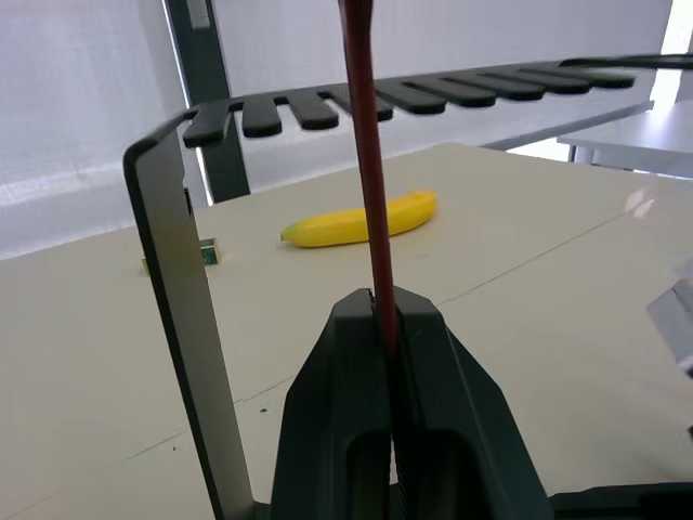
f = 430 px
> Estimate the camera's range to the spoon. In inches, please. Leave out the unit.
no spoon in view
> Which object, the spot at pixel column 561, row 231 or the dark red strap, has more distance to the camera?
spot at pixel column 561, row 231
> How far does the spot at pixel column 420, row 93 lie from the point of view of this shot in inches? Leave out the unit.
3.1
